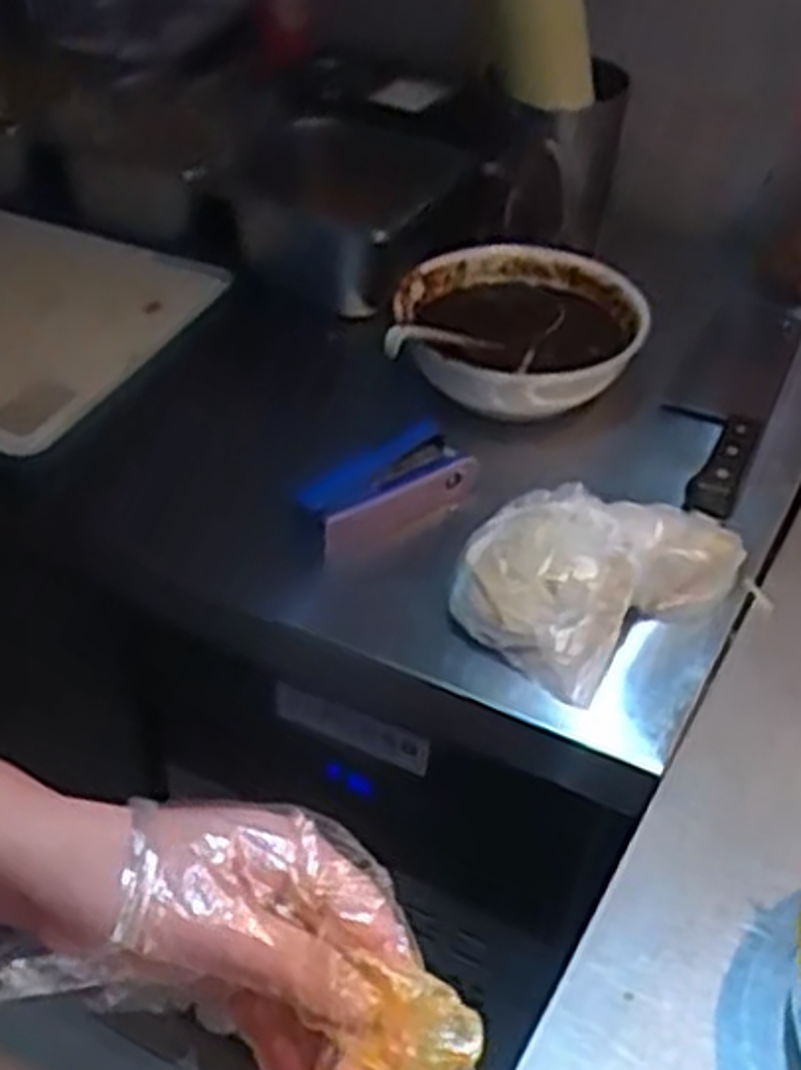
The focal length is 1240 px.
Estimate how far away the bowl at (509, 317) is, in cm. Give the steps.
Endpoints: (385, 331), (650, 329)
Real span ≈ 19.5 cm
Apparent span = √((650 − 385)² + (331 − 329)²) = 265 px
Depth = focal length × real span / apparent span = 1240 × 19.5 / 265 = 91.2 cm
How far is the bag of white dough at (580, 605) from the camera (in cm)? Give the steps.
Endpoints: (514, 670), (708, 517)
Real span ≈ 14.7 cm
Apparent span = √((708 − 514)² + (670 − 517)²) = 247 px
Depth = focal length × real span / apparent span = 1240 × 14.7 / 247 = 73.8 cm
